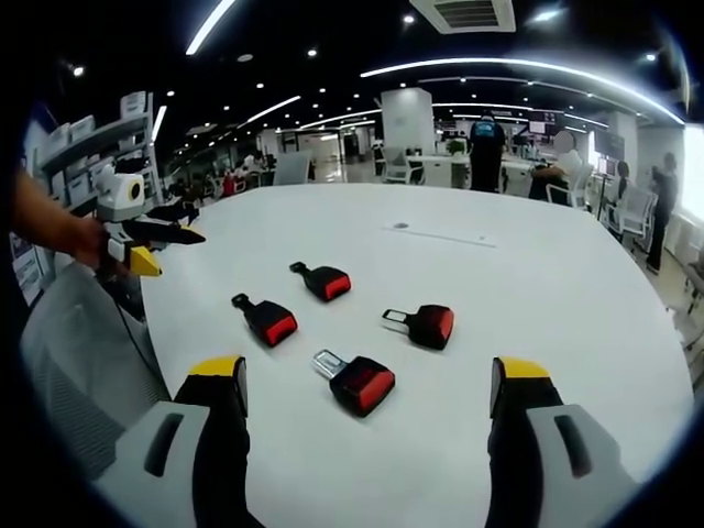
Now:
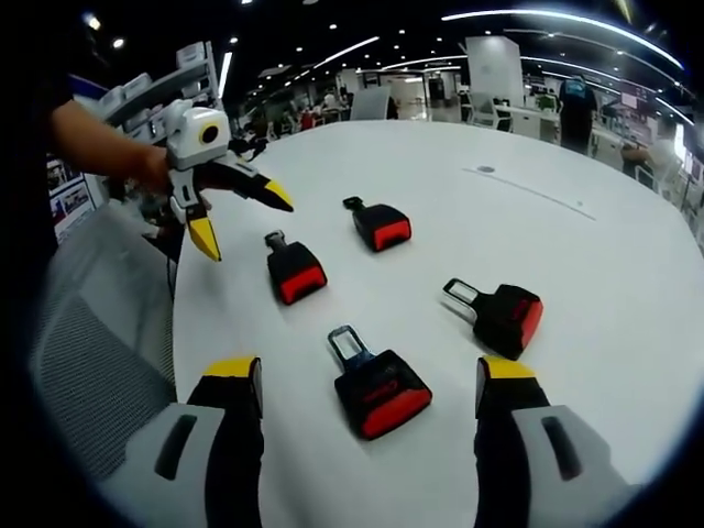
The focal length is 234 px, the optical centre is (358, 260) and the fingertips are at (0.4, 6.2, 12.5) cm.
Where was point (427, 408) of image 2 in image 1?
[394, 387]
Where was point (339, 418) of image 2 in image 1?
[336, 408]
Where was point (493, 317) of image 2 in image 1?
[419, 325]
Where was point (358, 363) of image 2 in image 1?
[340, 368]
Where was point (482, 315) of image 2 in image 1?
[412, 327]
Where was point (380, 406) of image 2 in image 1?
[366, 385]
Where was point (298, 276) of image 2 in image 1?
[278, 323]
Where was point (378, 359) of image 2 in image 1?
[353, 362]
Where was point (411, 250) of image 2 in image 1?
[353, 296]
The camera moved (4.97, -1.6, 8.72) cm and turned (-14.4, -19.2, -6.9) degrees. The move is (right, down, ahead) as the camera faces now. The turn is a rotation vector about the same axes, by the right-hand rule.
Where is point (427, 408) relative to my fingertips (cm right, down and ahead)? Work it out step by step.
In image 1: (394, 387)
Lens distortion: too large to triangulate
Estimated depth ≈ 13.1 cm
Right of the camera ≈ 4.7 cm
Down from the camera ≈ 10.1 cm
Offset = (right, down, depth) - fingertips = (4.7, 10.1, 13.1) - (0.4, 6.2, 12.5) = (4.3, 3.9, 0.6) cm
Would the fingertips close on that exact spot? no
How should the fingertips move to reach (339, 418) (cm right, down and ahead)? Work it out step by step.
In image 1: (336, 408)
Lens distortion: significant, but it mostly cancels in the depth
Without the rotation = (336, 408) rotated by (14.4, 19.2, 6.9) degrees = (401, 338)
Shift in y = 338 - 418 = -80 px
Pixels from centre = 338 - 260 = 78 px
Depth = (focal length * move down - pixels from centre * move ahead) / shift = (234 * (-1.6) - 78 * 8.72) / (-80) = (-374.4 - 680.16) / (-80) = -1054.56 / (-80) = 13.2 cm
Right of the camera ≈ -1.3 cm
Down from the camera ≈ 10.8 cm
Offset = (right, down, depth) - fingertips = (-1.3, 10.8, 13.2) - (0.4, 6.2, 12.5) = (-1.7, 4.6, 0.7) cm
Would the fingertips close on that exact spot? no
